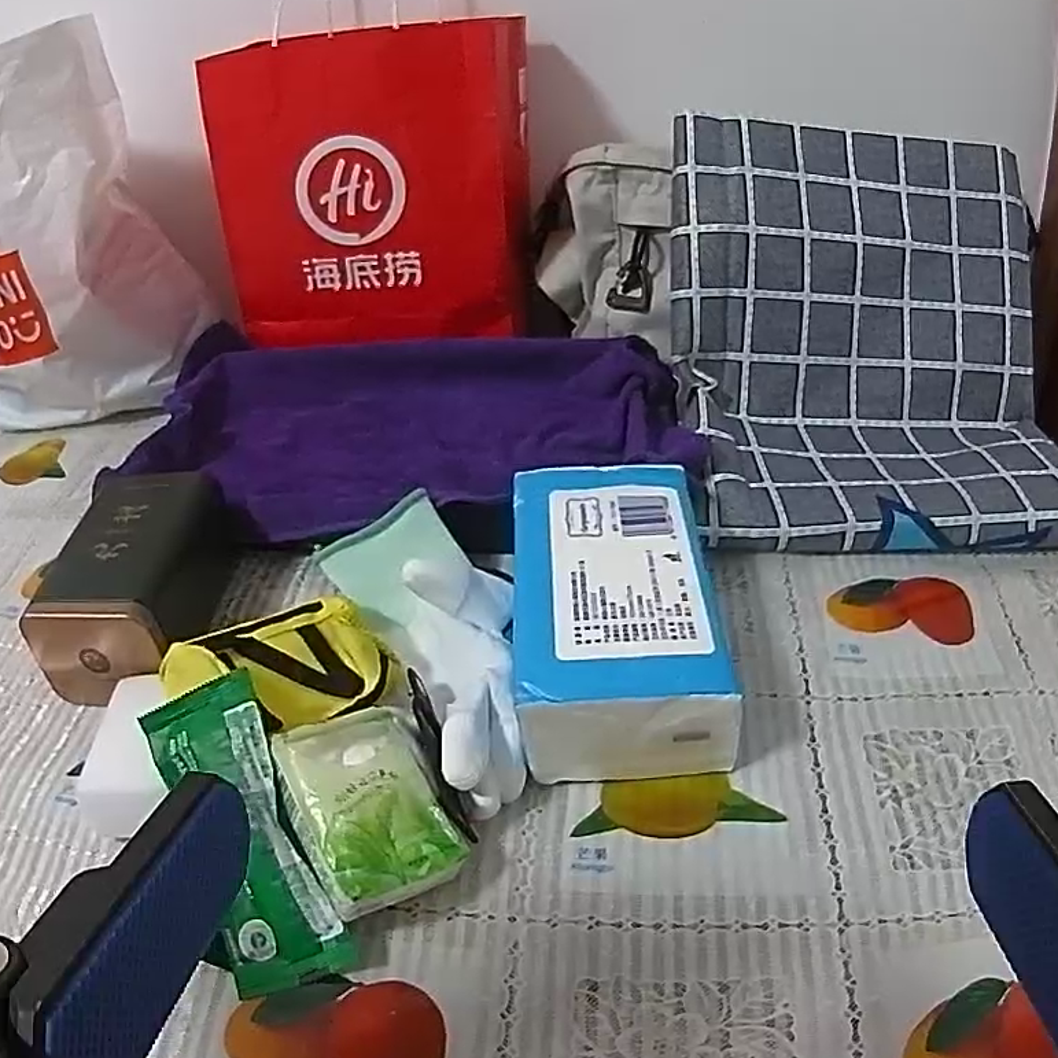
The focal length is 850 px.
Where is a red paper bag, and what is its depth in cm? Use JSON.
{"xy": [367, 154], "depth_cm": 54.2}
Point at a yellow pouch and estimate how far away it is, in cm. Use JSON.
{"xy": [313, 662], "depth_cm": 37.1}
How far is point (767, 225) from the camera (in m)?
0.53
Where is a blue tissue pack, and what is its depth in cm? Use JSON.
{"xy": [626, 681], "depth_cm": 32.5}
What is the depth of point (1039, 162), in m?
0.66
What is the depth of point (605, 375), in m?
0.57
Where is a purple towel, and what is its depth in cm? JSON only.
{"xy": [313, 445], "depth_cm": 55.9}
